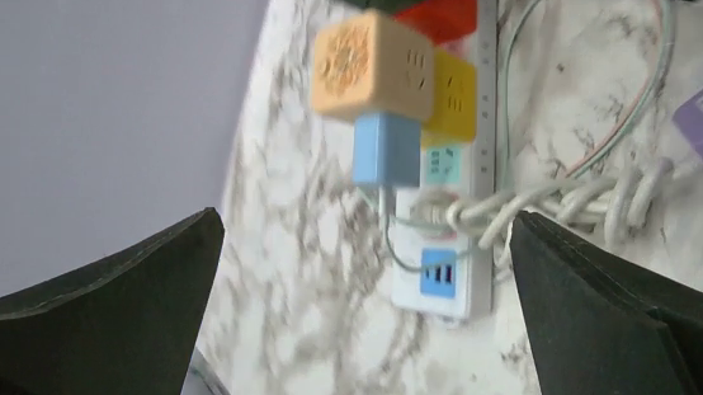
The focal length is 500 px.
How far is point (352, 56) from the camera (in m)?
0.288
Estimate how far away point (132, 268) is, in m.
0.098
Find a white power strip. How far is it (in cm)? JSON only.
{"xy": [454, 292], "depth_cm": 35.6}
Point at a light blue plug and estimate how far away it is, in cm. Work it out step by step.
Location: (387, 137)
Edges: (387, 113), (387, 186)
Span in pixels = 186 - 113 = 73 px
Real span ~ 4.2 cm
Depth = focal length * real span / span in pixels = 500 * 4.2 / 73 = 28.8 cm
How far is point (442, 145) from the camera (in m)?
0.379
